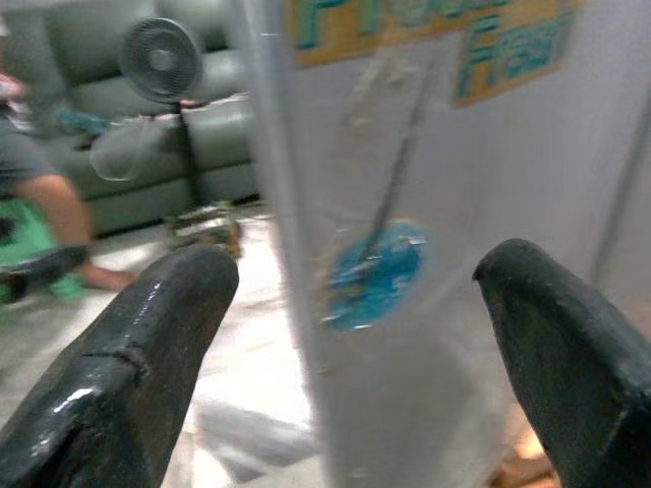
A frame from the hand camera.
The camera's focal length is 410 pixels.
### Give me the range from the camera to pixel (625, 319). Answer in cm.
6.7

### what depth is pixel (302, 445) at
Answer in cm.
85.9

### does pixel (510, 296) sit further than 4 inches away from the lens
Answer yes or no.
no

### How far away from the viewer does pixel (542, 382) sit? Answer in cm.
7.7

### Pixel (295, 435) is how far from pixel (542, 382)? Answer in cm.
89.4

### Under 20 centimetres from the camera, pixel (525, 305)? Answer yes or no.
yes

